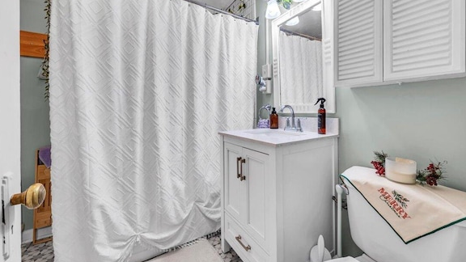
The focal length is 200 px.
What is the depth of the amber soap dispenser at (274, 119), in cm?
178.6
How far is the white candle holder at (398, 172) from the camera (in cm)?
87.3
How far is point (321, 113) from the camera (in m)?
1.334
